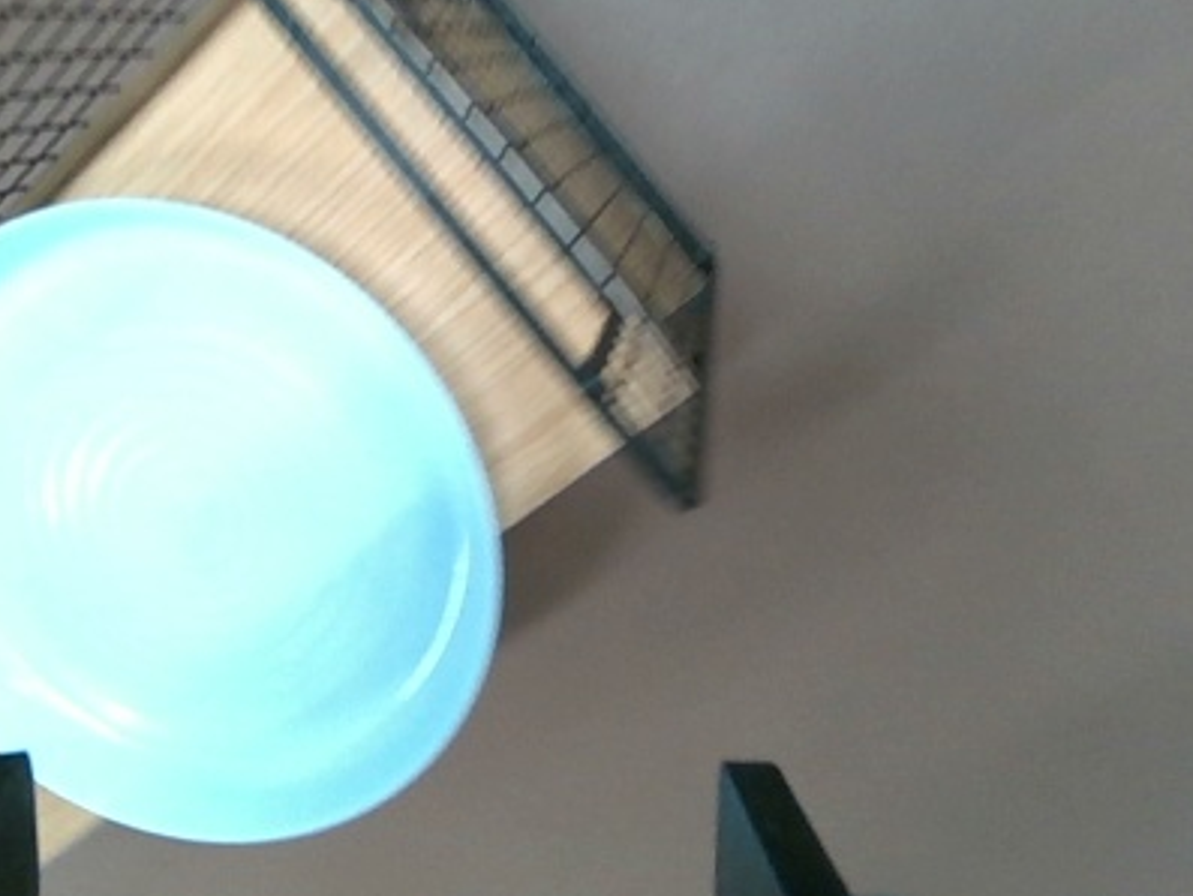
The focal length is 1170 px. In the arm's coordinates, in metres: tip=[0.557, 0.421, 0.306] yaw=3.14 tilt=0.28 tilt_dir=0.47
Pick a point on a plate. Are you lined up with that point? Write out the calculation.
Plate: pixel (178, 515)
Going straight down, the gripper lands at: (556, 463)
Offset right in the image ≈ -0.100 m
Offset up in the image ≈ -0.015 m
Image right, in the arm's axes = (cos(yaw), sin(yaw)) = (cos(3.14), sin(3.14)) = (-1.000, 0.002)
Image up, in the arm's axes = (-sin(yaw), cos(yaw)) = (-0.002, -1.000)
Move = offset right · image right + offset up · image up = -0.100 · (-1.000, 0.002) + (-0.015) · (-0.002, -1.000) = (0.100, 0.015) m
Goal = tip + move = (0.557, 0.421) + (0.100, 0.015) = (0.657, 0.436) m
Distance to move = √(0.100² + 0.015²) = 0.101 m
Lined up (within 0.02 m)? 0.101 ≥ 0.02, so no
